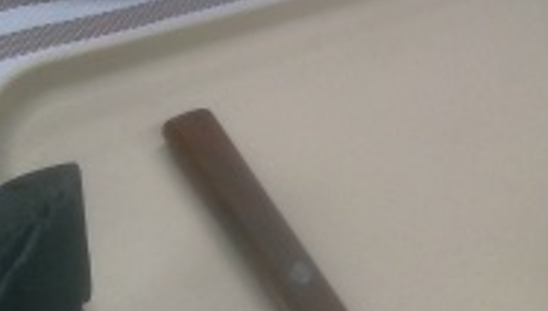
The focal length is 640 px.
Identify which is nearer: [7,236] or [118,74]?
[7,236]

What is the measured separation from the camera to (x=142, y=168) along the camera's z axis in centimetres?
19.0

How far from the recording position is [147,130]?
20.0cm

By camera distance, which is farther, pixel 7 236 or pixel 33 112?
pixel 33 112

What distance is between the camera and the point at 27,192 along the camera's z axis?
87mm

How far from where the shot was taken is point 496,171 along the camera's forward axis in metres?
0.238

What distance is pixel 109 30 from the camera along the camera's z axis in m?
0.227

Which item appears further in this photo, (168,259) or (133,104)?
(133,104)

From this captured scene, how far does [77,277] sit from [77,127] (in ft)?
0.357

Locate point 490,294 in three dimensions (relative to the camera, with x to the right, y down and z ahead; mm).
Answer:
(68, 44, 200)

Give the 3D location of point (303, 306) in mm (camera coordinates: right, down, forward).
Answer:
(8, 41, 171)

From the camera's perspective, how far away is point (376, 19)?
27.7 centimetres

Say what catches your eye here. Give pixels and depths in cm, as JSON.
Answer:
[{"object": "brown wooden handle", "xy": [268, 253], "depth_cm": 17.6}]

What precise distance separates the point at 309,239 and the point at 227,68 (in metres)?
0.073

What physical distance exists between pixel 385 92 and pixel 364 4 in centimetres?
5.3

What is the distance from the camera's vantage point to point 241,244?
0.182 m

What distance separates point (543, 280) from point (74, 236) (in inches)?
6.70

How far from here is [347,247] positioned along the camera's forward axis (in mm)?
194
